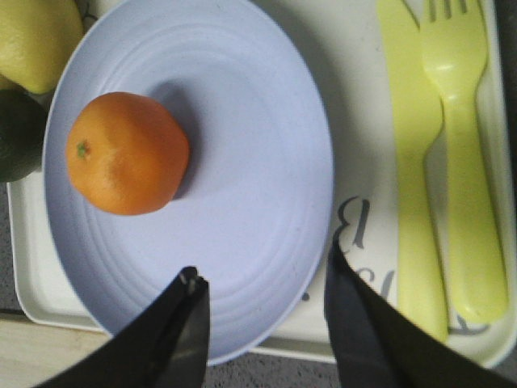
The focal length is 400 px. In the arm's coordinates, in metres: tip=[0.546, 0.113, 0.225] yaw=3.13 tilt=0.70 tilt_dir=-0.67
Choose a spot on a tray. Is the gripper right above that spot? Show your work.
Tray: at (355, 73)
Where the gripper would land: (378, 252)
Offset right in the picture ≈ -0.007 m
Offset up in the picture ≈ 0.092 m
Picture right, in the arm's axes = (cos(yaw), sin(yaw)) = (cos(3.13), sin(3.13)) = (-1.000, 0.012)
Picture up, in the arm's axes = (-sin(yaw), cos(yaw)) = (-0.012, -1.000)
Move = offset right × picture right + offset up × picture up = -0.007 × (-1.000, 0.012) + 0.092 × (-0.012, -1.000) = (0.006, -0.092) m
Goal = tip + move = (0.546, 0.113) + (0.006, -0.092) = (0.552, 0.021) m
Length of the move = √(0.006² + (-0.092)²) = 0.092 m
Lined up (within 0.02 m)? 0.092 ≥ 0.02, so no
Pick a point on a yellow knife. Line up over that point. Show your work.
Yellow knife: at (412, 162)
Where the gripper would land: (378, 252)
Offset right in the picture ≈ 0.018 m
Offset up in the picture ≈ 0.044 m
Picture right, in the arm's axes = (cos(yaw), sin(yaw)) = (cos(3.13), sin(3.13)) = (-1.000, 0.012)
Picture up, in the arm's axes = (-sin(yaw), cos(yaw)) = (-0.012, -1.000)
Move = offset right × picture right + offset up × picture up = 0.018 × (-1.000, 0.012) + 0.044 × (-0.012, -1.000) = (-0.019, -0.044) m
Goal = tip + move = (0.546, 0.113) + (-0.019, -0.044) = (0.527, 0.069) m
Length of the move = √((-0.019)² + (-0.044)²) = 0.048 m
Lined up before moving (within 0.02 m)? 0.048 ≥ 0.02, so no
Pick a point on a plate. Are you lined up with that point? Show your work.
Plate: at (243, 162)
Where the gripper would land: (378, 252)
Offset right in the picture ≈ -0.078 m
Offset up in the picture ≈ 0.052 m
Picture right, in the arm's axes = (cos(yaw), sin(yaw)) = (cos(3.13), sin(3.13)) = (-1.000, 0.012)
Picture up, in the arm's axes = (-sin(yaw), cos(yaw)) = (-0.012, -1.000)
Move = offset right × picture right + offset up × picture up = -0.078 × (-1.000, 0.012) + 0.052 × (-0.012, -1.000) = (0.077, -0.053) m
Goal = tip + move = (0.546, 0.113) + (0.077, -0.053) = (0.623, 0.060) m
Length of the move = √(0.077² + (-0.053)²) = 0.093 m
Lined up (within 0.02 m)? 0.093 ≥ 0.02, so no
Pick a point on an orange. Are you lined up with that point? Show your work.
Orange: at (126, 154)
Where the gripper would land: (378, 252)
Offset right in the picture ≈ -0.108 m
Offset up in the picture ≈ 0.054 m
Picture right, in the arm's axes = (cos(yaw), sin(yaw)) = (cos(3.13), sin(3.13)) = (-1.000, 0.012)
Picture up, in the arm's axes = (-sin(yaw), cos(yaw)) = (-0.012, -1.000)
Move = offset right × picture right + offset up × picture up = -0.108 × (-1.000, 0.012) + 0.054 × (-0.012, -1.000) = (0.107, -0.055) m
Goal = tip + move = (0.546, 0.113) + (0.107, -0.055) = (0.653, 0.058) m
Length of the move = √(0.107² + (-0.055)²) = 0.120 m
Lined up (within 0.02 m)? 0.120 ≥ 0.02, so no
